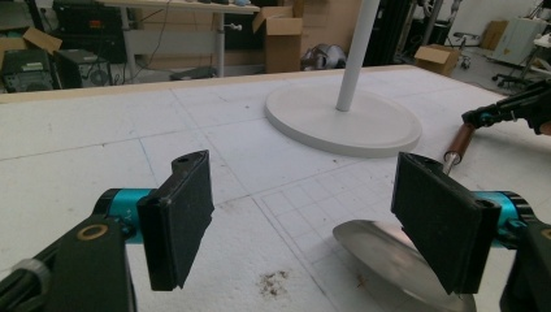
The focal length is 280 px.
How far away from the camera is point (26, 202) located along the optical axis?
20.7 cm

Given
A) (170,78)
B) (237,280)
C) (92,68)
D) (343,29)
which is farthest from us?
(343,29)

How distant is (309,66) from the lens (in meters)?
2.669

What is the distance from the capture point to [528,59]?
340.9cm

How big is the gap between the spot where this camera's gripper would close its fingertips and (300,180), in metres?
0.151

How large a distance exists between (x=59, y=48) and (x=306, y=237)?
289.5 centimetres

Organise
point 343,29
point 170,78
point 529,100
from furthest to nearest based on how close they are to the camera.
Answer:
1. point 343,29
2. point 170,78
3. point 529,100

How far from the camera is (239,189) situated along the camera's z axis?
0.799 ft

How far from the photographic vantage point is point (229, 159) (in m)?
0.280

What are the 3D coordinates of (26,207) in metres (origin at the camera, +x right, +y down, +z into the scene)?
(-0.180, 0.037, 0.202)

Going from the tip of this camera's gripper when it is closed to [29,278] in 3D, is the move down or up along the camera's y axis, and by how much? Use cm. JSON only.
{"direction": "down", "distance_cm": 1.8}

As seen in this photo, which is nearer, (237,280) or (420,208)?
(420,208)

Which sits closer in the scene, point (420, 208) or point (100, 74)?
point (420, 208)

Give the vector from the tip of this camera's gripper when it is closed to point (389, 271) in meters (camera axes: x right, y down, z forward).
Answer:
(0.059, 0.062, 0.056)

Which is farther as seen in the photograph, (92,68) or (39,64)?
(92,68)

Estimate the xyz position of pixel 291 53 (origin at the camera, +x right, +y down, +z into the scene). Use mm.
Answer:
(133, -848, 2339)

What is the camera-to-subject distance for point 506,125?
439 mm

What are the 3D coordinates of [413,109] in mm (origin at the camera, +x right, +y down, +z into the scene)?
(221, -74, 450)

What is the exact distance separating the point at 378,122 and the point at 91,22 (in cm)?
268.1

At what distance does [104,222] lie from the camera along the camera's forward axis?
0.067m

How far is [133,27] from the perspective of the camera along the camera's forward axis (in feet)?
6.678

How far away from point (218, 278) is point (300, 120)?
0.731 ft

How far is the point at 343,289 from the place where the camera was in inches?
6.85

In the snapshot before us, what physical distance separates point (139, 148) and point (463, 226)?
278mm

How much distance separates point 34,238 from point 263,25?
7.958 feet

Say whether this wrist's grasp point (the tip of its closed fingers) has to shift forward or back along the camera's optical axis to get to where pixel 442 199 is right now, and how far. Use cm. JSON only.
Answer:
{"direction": "back", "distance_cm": 3.4}

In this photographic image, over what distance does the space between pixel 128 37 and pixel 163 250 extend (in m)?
2.019
